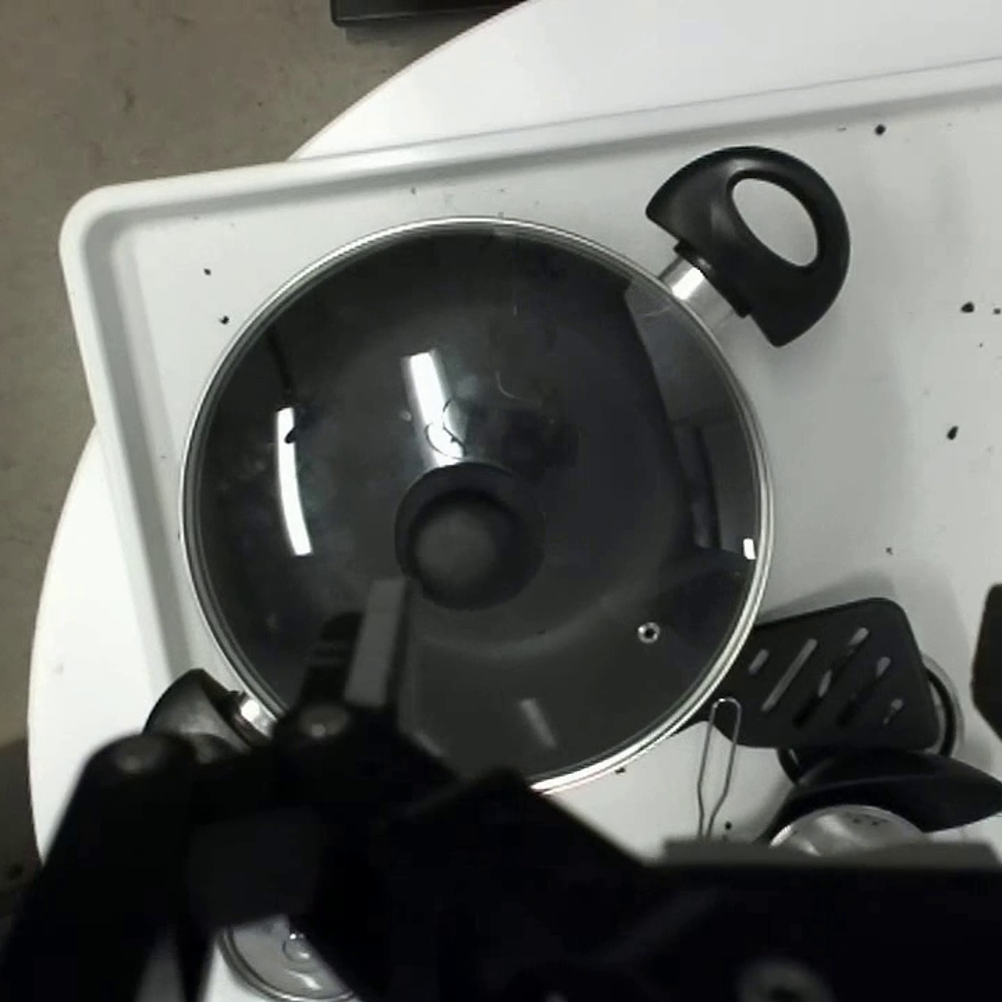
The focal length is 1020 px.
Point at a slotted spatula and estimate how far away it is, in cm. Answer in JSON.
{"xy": [849, 677], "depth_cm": 49.9}
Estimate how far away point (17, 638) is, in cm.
135.4
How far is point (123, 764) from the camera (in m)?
0.10
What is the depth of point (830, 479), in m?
0.53
